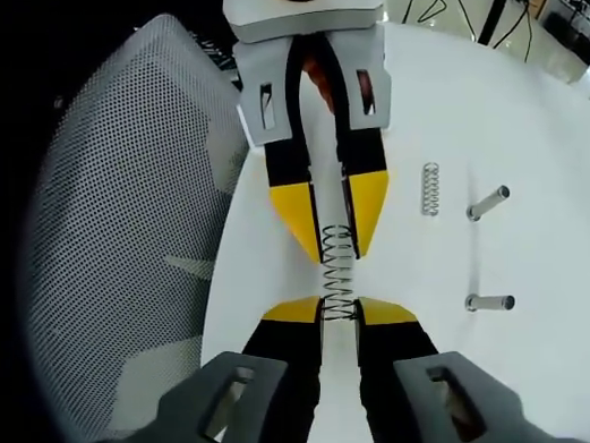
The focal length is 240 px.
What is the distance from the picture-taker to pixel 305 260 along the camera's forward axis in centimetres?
21.2

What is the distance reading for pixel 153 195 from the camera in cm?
19.1

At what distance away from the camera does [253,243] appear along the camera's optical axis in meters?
0.225

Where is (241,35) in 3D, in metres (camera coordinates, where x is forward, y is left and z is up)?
(0.093, 0.031, 0.092)

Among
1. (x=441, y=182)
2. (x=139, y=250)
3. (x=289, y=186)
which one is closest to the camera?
(x=289, y=186)

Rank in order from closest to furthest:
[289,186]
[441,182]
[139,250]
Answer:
[289,186], [139,250], [441,182]

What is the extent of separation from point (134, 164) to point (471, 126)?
1.253 feet

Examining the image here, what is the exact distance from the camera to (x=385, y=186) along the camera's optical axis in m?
0.120

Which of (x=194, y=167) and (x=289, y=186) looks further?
(x=194, y=167)

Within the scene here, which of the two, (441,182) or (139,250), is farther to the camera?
(441,182)

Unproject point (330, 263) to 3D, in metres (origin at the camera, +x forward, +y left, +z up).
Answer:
(0.208, -0.030, -0.037)

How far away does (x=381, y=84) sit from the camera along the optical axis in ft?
0.344

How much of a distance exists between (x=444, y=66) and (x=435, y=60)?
0.73 inches

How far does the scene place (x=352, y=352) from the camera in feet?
0.580

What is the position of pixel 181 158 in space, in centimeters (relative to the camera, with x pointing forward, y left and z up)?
(21.1, 11.2, 5.9)

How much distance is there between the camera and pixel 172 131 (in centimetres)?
19.5

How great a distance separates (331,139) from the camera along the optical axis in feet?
0.829

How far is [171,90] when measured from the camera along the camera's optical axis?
0.588ft

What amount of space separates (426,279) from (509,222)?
12.8 centimetres

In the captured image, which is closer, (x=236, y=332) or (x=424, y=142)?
(x=236, y=332)

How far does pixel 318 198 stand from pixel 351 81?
13.4cm

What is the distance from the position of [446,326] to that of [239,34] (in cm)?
26.3

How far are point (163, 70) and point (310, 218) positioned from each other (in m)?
0.191
